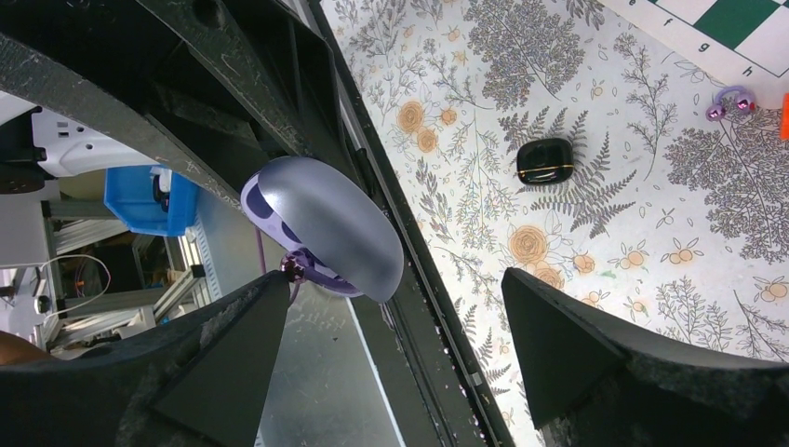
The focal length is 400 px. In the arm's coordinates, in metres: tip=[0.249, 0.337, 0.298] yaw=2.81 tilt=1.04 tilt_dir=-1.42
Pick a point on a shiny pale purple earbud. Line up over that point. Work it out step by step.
Shiny pale purple earbud: at (743, 100)
Spot straight below the gripper: (396, 277)
Error right in the picture ≈ 0.109 m
Error up in the picture ≈ 0.113 m
Picture right, in the arm's axes = (cos(yaw), sin(yaw)) = (cos(2.81), sin(2.81)) = (-0.946, 0.326)
Picture up, in the arm's axes = (-sin(yaw), cos(yaw)) = (-0.326, -0.946)
Move = error right × picture right + error up × picture up = 0.109 × (-0.946, 0.326) + 0.113 × (-0.326, -0.946) = (-0.140, -0.071) m
New position = tip + move = (0.249, 0.337) + (-0.140, -0.071) = (0.109, 0.266) m
Length of the move = √((-0.140)² + (-0.071)²) = 0.157 m
Lined up already (within 0.02 m)? 0.157 ≥ 0.02, so no
